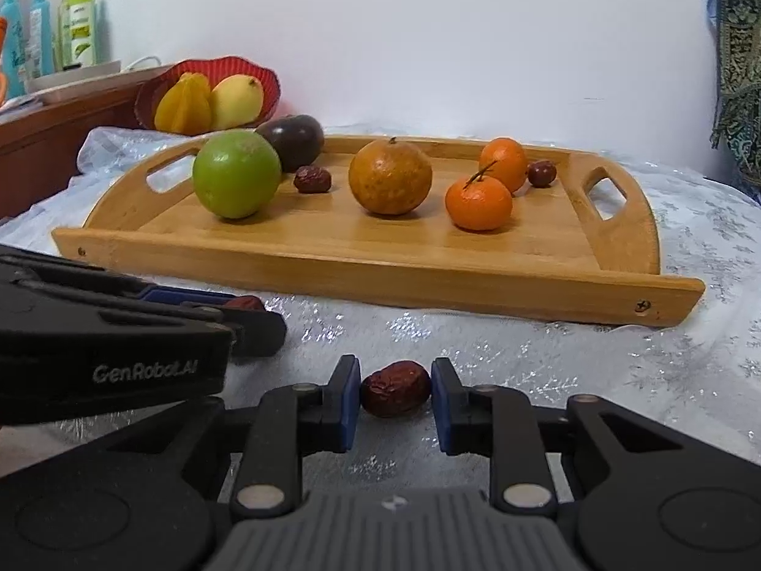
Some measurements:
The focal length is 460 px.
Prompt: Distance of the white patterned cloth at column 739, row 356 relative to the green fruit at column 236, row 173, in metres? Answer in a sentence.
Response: The green fruit at column 236, row 173 and the white patterned cloth at column 739, row 356 sit about 0.303 m from each other.

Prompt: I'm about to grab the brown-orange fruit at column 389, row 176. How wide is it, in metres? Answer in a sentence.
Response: The real-world width of the brown-orange fruit at column 389, row 176 is close to 0.054 m.

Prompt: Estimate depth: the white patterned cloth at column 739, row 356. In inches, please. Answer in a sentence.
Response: Relative to the camera, the white patterned cloth at column 739, row 356 sits at a depth of 7.0 in.

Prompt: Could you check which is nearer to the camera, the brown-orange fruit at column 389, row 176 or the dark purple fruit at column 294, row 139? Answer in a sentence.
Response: Between the brown-orange fruit at column 389, row 176 and the dark purple fruit at column 294, row 139, the one more in the foreground is the brown-orange fruit.

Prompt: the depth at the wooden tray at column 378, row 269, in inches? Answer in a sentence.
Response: From the lens, the wooden tray at column 378, row 269 is about 8.1 in away.

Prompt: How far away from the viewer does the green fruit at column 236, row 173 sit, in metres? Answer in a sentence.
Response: The range from the camera to the green fruit at column 236, row 173 is 0.267 m.

